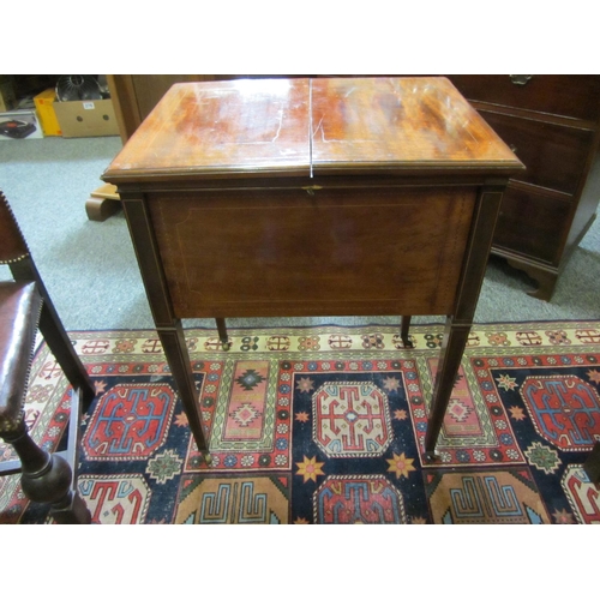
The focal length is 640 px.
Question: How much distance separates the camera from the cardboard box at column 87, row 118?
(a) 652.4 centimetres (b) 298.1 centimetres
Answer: (b) 298.1 centimetres

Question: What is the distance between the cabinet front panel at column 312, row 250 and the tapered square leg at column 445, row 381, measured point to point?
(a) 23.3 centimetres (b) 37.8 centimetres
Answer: (b) 37.8 centimetres

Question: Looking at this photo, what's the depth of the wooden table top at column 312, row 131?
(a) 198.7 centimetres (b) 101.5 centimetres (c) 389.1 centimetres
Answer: (b) 101.5 centimetres

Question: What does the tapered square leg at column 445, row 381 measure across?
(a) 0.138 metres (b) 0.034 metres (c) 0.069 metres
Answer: (b) 0.034 metres

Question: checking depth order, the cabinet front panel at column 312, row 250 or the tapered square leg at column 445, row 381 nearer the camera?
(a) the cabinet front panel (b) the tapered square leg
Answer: (a) the cabinet front panel

